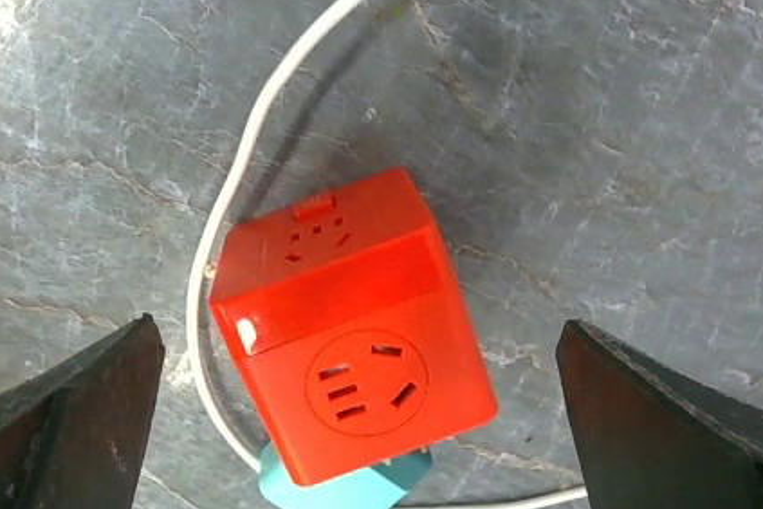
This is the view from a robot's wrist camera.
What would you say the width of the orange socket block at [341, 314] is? 2.2 inches
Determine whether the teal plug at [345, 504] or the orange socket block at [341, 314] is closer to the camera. The orange socket block
